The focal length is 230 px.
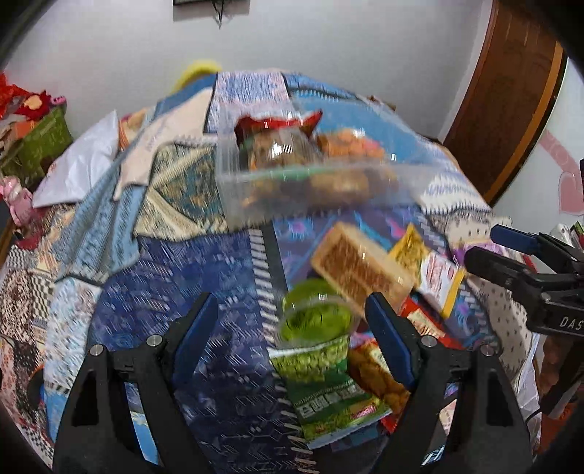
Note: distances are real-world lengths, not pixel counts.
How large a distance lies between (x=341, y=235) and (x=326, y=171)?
0.06 meters

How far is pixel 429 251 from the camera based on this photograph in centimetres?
19.5

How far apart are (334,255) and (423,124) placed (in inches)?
83.78

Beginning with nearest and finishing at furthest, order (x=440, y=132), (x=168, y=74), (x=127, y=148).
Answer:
(x=127, y=148) < (x=168, y=74) < (x=440, y=132)

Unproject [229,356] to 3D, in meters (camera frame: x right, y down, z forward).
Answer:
(-0.047, 0.090, 0.146)

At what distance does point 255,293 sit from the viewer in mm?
181

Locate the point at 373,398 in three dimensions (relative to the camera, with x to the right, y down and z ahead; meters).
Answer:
(0.052, 0.106, 0.110)

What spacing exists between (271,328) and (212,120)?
0.36 metres

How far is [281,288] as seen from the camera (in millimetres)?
186

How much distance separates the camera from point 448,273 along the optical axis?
183 millimetres

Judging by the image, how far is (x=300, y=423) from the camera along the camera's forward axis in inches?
4.40

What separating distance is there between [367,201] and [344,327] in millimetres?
156

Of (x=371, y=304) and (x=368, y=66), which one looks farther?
(x=368, y=66)

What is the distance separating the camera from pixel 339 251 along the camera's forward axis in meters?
0.16

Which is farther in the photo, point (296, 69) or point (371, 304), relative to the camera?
point (296, 69)

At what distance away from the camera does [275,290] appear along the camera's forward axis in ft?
0.60

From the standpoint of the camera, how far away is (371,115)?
16.31 inches

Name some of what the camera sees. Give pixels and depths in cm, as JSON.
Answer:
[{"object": "bed", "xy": [183, 292], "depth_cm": 18.2}, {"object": "green packet", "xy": [336, 405], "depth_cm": 11.3}]
